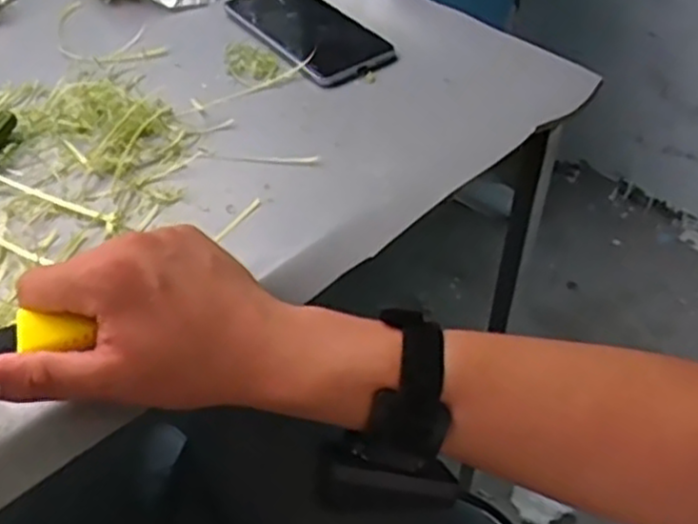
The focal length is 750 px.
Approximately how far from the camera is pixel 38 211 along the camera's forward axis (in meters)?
0.47

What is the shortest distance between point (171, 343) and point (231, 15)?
15.89 inches

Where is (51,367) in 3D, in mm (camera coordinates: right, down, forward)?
(-133, 47, 333)

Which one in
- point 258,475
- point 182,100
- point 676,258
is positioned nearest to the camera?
point 182,100

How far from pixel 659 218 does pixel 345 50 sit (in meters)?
1.41

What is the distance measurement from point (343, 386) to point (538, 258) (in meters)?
1.42

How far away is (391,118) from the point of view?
1.780ft

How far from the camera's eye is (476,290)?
5.240 ft

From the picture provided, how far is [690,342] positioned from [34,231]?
4.619 ft

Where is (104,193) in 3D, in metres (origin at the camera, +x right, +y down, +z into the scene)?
(-0.160, -0.045, 0.483)

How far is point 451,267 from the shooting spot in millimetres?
1716

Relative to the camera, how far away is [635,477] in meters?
0.35

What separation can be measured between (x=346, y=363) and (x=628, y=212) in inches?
63.93

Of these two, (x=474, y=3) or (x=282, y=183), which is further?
(x=474, y=3)

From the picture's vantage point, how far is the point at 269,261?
455 millimetres

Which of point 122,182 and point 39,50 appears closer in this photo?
point 122,182

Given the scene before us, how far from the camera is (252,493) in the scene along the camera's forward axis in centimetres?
69.8

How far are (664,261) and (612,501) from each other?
4.842ft

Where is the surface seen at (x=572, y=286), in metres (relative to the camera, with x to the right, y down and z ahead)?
(0.481, 0.051, 1.628)

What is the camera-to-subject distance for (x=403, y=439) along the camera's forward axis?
354 millimetres

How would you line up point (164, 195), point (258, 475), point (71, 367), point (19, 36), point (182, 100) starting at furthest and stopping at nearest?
point (258, 475) → point (19, 36) → point (182, 100) → point (164, 195) → point (71, 367)

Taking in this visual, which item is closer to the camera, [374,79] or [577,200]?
[374,79]

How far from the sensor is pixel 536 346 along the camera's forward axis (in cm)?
37.8
